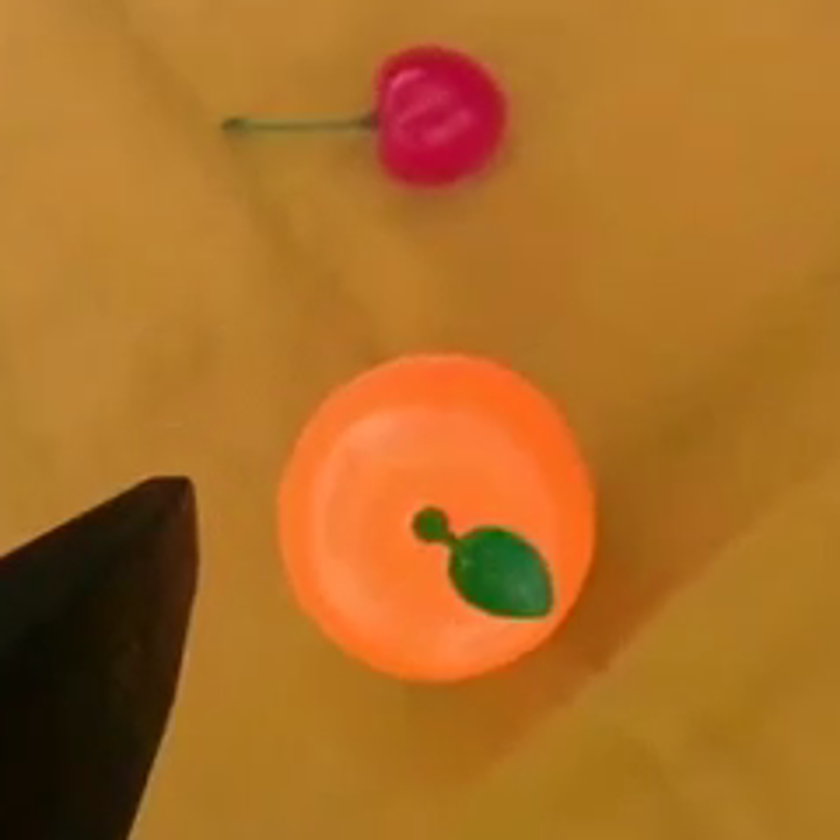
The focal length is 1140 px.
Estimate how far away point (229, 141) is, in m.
0.225
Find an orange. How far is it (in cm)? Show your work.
Location: (435, 481)
Opposite edges: (437, 355), (437, 680)
Size in the image = 680 - 355 = 325 px
Real size ≈ 5.2 cm
Depth = focal length × real size / size in the image = 1140 × 5.2 / 325 = 18.2 cm
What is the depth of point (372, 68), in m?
0.226
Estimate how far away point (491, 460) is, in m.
0.176
